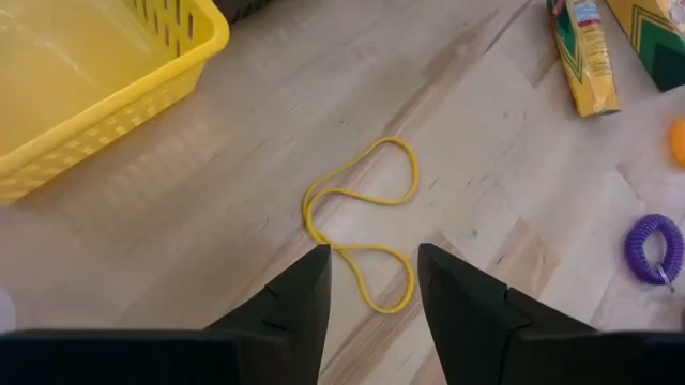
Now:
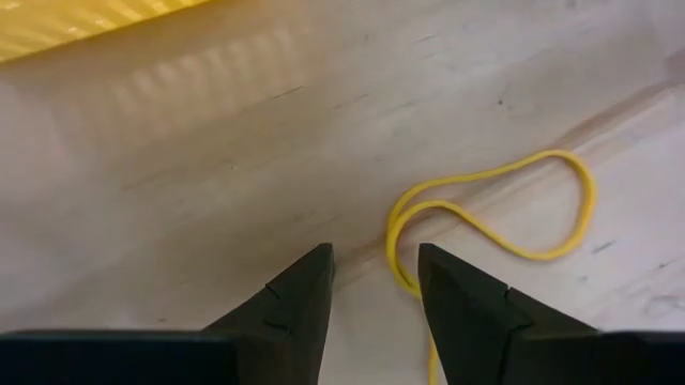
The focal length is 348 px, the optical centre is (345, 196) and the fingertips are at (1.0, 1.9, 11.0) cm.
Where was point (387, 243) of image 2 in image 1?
[307, 225]
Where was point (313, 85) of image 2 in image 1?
[229, 146]
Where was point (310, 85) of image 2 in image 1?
[227, 147]
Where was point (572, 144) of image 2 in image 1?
[392, 132]
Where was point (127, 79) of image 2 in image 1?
[109, 181]
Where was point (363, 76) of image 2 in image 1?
[258, 131]
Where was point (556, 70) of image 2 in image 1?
[365, 94]
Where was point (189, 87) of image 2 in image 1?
[150, 173]
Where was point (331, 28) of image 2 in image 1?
[229, 111]
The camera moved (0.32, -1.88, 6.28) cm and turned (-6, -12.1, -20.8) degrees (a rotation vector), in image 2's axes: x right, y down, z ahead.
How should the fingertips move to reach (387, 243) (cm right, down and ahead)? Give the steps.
Same point in image 1: (307, 225)
Lens distortion: small
With the camera's turn undone = (307, 225) rotated by (6, 12.1, 20.8) degrees = (378, 187)
Parallax in y = 187 - 243 = -56 px
Pixels from centre = 187 - 196 = -9 px
Depth = (focal length · move down - pixels from centre · move ahead) / parallax = (348 · (-1.88) - (-9) · 6.28) / (-56) = (-654.24 - (-56.52)) / (-56) = -597.72 / (-56) = 10.7 cm
Right of the camera = (x - centre x) · depth / focal length = (387 - 345) · 10.7 / 348 = 1.3 cm
Down from the camera = (y - centre y) · depth / focal length = (243 - 196) · 10.7 / 348 = 1.4 cm
Offset = (right, down, depth) - fingertips = (1.3, 1.4, 10.7) - (1.0, 1.9, 11.0) = (0.3, -0.5, -0.3) cm
Between the fingers? yes
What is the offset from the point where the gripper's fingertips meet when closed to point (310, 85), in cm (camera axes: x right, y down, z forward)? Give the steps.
Same point in image 1: (227, 147)
Lens distortion: small, but there's too little parallax to triangulate reliably
Estimated depth ≈ 9.9 cm
Right of the camera = (x - centre x) · depth / focal length = (310 - 345) · 9.9 / 348 = -1.0 cm
Down from the camera = (y - centre y) · depth / focal length = (85 - 196) · 9.9 / 348 = -3.2 cm
Offset = (right, down, depth) - fingertips = (-1.0, -3.2, 9.9) - (1.0, 1.9, 11.0) = (-2.0, -5.1, -1.1) cm
Between the fingers? no
